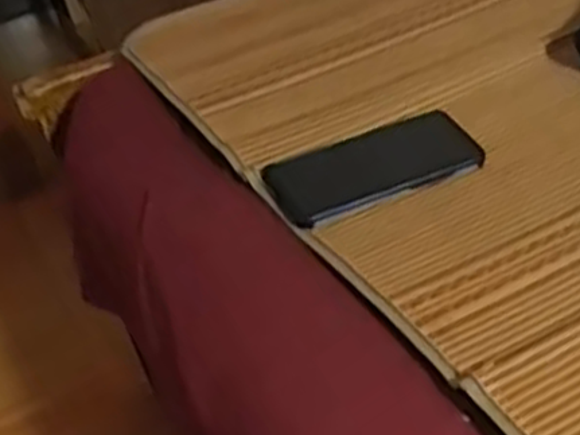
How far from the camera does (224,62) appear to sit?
2.900 ft

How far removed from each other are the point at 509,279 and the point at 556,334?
0.06m

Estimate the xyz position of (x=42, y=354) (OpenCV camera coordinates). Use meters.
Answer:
(-0.316, 0.181, 1.245)

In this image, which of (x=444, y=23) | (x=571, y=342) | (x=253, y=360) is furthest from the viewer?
(x=444, y=23)

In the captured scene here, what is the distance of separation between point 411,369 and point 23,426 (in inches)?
31.46

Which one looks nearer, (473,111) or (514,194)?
(514,194)

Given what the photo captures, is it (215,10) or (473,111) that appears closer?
(473,111)

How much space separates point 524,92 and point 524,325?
0.28 m

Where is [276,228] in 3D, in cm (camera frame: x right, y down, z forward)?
(-0.8, 0.9, 69.1)

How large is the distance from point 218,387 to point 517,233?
231 millimetres

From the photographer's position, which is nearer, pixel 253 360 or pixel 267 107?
pixel 253 360

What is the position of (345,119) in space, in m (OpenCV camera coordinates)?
(0.048, -0.081, 0.766)

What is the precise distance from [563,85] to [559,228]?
186 millimetres

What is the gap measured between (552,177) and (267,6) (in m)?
0.37

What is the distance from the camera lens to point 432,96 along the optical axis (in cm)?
77.7

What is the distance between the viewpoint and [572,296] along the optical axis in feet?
1.87

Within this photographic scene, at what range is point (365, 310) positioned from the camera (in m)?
0.60

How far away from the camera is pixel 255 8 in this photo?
91.4 cm

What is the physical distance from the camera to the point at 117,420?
1.17 meters

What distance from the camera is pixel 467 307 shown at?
1.897 ft

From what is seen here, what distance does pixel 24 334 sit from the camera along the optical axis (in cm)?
126.7

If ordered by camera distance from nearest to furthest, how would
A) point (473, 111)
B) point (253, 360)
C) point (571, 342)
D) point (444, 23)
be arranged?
point (571, 342)
point (253, 360)
point (473, 111)
point (444, 23)

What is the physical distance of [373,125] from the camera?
75.9 centimetres
